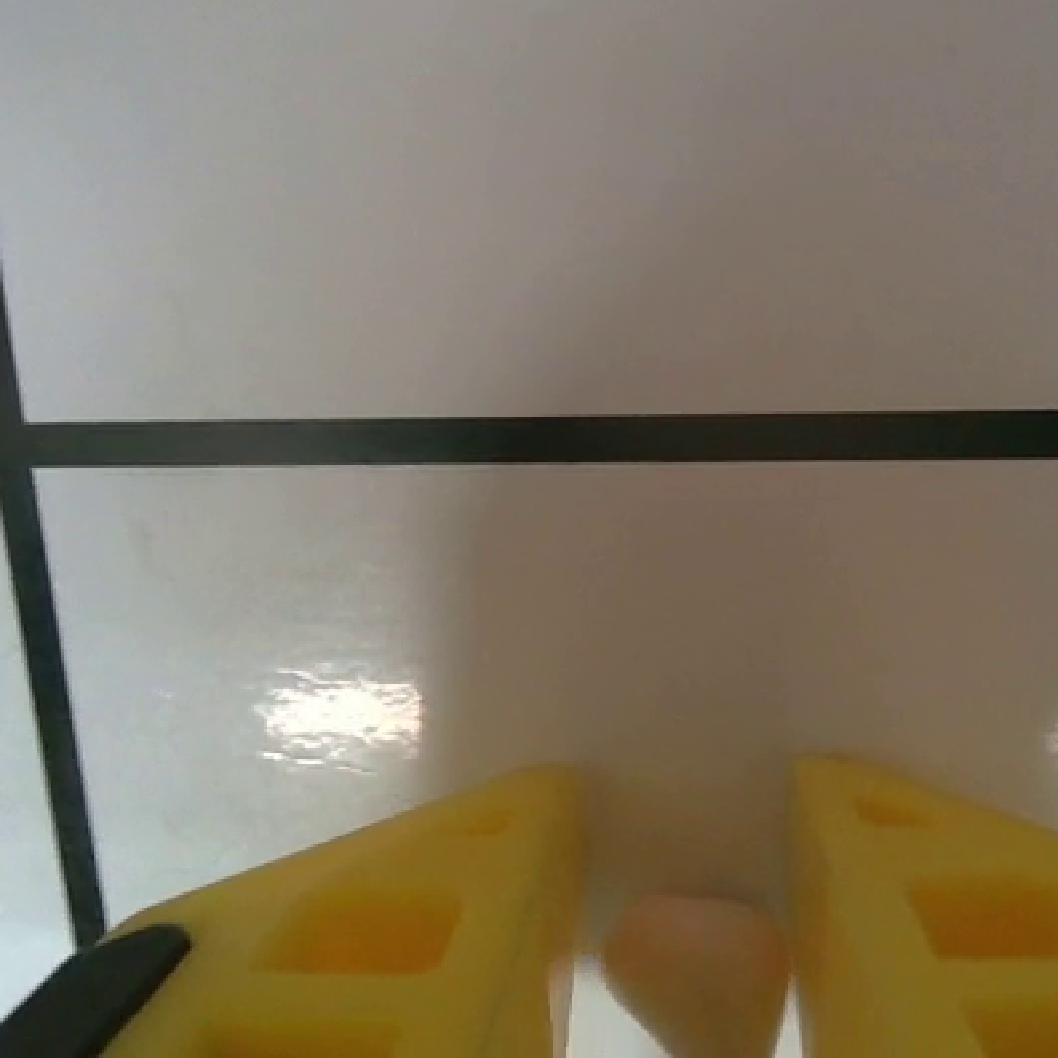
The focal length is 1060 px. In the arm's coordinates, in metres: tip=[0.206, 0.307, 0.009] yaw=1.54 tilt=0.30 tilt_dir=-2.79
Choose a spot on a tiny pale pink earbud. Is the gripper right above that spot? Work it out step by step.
Tiny pale pink earbud: pixel (693, 973)
Where the gripper would land: (683, 813)
Gap right in the picture ~ 0.001 m
Gap up in the picture ~ -0.013 m
Picture right, in the arm's axes = (cos(yaw), sin(yaw)) = (cos(1.54), sin(1.54)) = (0.031, 1.000)
Picture up, in the arm's axes = (-sin(yaw), cos(yaw)) = (-1.000, 0.031)
Move = gap right * picture right + gap up * picture up = 0.001 * (0.031, 1.000) + (-0.013) * (-1.000, 0.031) = (0.013, 0.001) m
Goal = tip + move = (0.206, 0.307) + (0.013, 0.001) = (0.219, 0.308) m
Length of the move = sqrt(0.013**2 + 0.001**2) = 0.013 m
Lined up (within 0.02 m)? 0.013 < 0.02, so yes
